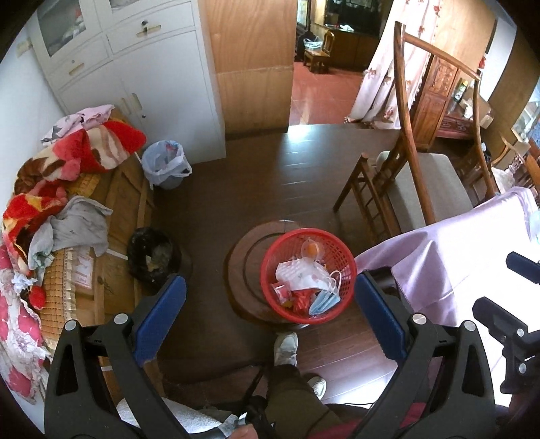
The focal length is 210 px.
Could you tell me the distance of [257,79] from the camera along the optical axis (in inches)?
46.08

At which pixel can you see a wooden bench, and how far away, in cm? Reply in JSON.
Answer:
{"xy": [118, 216], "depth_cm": 71.5}

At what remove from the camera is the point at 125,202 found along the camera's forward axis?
0.79 meters

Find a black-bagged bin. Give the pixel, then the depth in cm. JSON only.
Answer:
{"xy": [152, 253], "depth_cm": 89.5}

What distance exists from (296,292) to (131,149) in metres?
0.81

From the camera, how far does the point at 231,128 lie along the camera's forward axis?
1491 mm

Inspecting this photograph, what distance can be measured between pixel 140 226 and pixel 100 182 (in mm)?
350

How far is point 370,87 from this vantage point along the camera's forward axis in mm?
1374

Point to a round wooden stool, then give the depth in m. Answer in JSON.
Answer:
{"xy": [243, 259], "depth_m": 0.606}

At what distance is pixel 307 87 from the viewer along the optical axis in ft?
7.03

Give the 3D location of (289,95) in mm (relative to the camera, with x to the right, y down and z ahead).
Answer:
(143, -886, 1337)

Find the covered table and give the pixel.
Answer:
[449, 257]

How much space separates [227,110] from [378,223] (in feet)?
4.05

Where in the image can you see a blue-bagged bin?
[165, 165]

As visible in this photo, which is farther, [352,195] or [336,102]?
[336,102]

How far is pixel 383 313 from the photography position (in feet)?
0.24

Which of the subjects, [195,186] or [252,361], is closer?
[252,361]

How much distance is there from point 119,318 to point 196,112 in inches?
43.12

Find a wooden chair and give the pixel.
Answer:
(414, 188)

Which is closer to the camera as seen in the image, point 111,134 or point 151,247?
point 111,134

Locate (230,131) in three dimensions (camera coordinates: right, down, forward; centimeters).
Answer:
(-30.9, -66.4, 150.8)

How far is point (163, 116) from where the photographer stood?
2.910 feet

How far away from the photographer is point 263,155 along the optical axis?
4.392 feet
